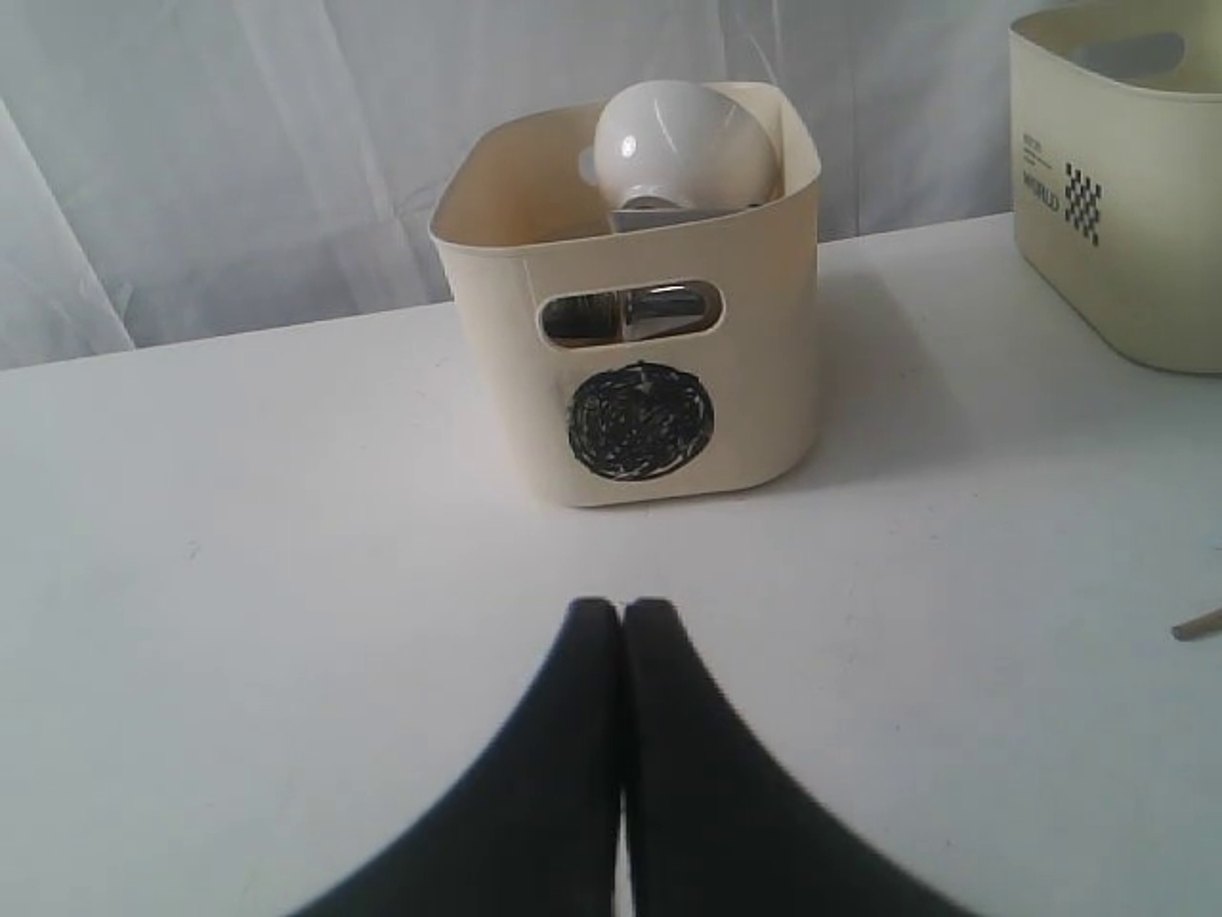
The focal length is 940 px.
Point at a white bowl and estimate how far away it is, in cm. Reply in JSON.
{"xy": [676, 144], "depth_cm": 51.0}
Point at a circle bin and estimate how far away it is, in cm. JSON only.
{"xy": [711, 409], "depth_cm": 42.1}
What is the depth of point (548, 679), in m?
0.094
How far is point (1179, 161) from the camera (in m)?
0.419
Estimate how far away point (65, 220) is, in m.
0.778
